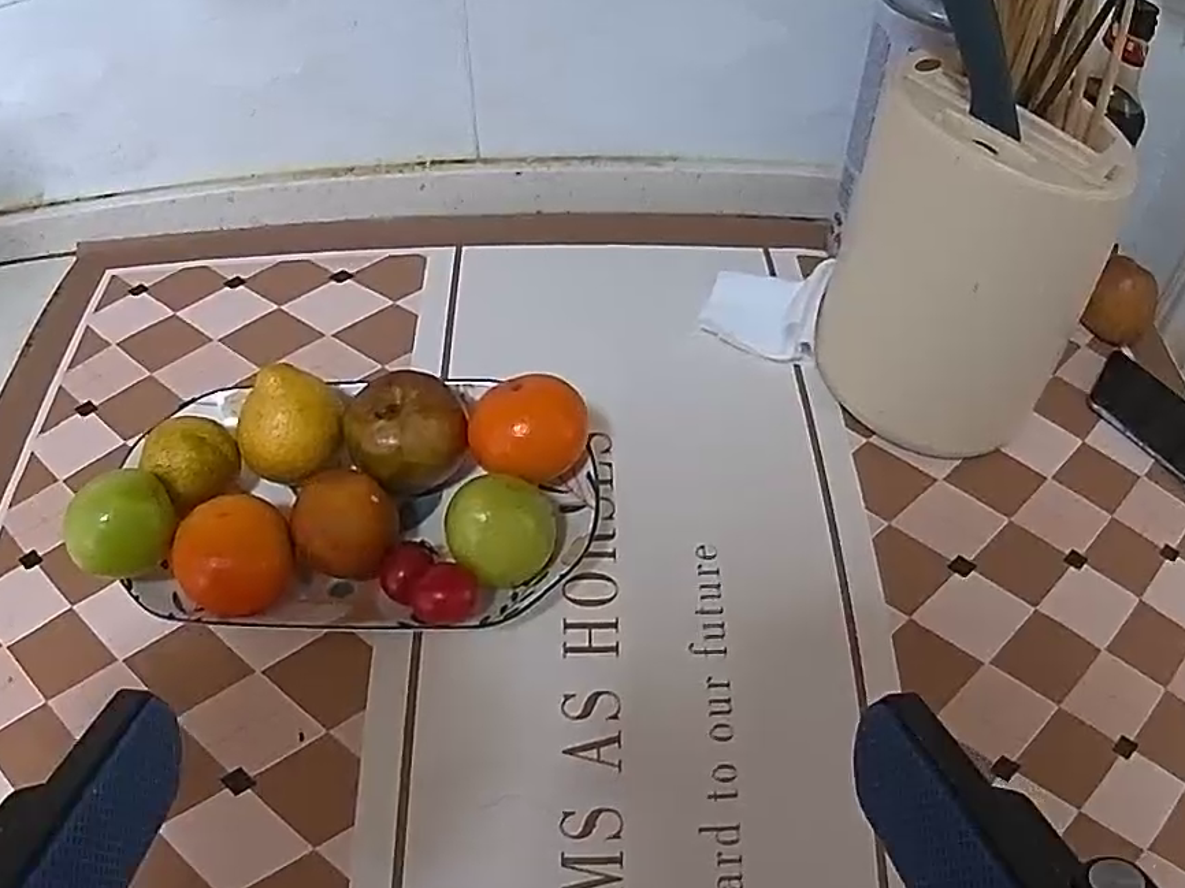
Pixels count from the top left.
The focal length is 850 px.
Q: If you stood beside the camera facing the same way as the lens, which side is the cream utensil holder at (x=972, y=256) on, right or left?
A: right
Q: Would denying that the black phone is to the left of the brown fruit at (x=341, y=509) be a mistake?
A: no
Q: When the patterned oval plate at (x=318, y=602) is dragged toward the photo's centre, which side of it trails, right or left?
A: left
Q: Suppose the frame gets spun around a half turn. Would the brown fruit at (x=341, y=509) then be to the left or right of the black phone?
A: right
